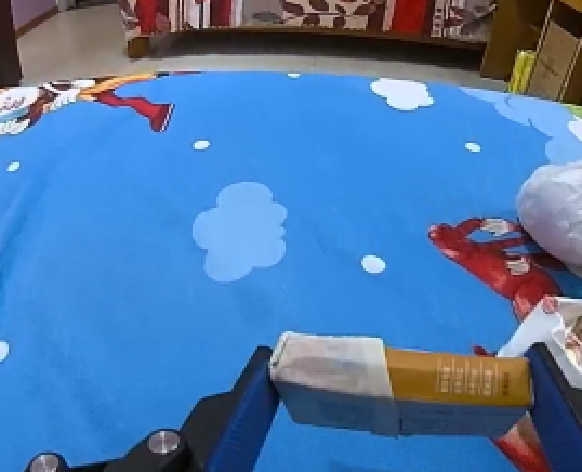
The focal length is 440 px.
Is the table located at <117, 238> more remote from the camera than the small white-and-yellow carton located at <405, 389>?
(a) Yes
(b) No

a

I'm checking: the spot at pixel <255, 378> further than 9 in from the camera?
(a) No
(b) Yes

a

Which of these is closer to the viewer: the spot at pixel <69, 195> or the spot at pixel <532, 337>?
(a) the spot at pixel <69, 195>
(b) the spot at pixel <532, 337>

b

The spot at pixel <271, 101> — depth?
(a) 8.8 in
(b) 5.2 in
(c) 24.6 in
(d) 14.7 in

d

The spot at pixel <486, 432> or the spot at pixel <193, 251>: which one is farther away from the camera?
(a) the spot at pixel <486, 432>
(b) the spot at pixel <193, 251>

b

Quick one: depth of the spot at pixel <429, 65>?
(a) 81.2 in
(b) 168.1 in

a

